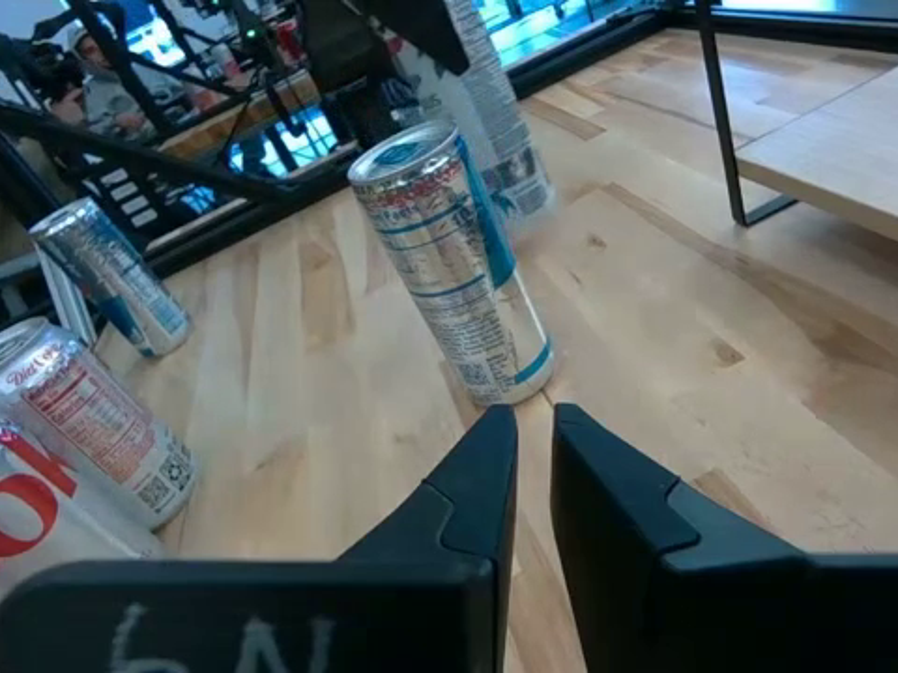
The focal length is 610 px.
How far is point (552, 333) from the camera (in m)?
0.31
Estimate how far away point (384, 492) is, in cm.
28.3
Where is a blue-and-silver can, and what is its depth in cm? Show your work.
Location: (77, 234)
Edges: (92, 299), (139, 254)
Apparent size = √((139 − 92)² + (299 − 254)²) = 65 px
Physical size ≈ 5.2 cm
Distance from the camera = focal length × physical size / apparent size = 610 × 5.2 / 65 = 48.8 cm
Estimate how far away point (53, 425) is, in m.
0.27
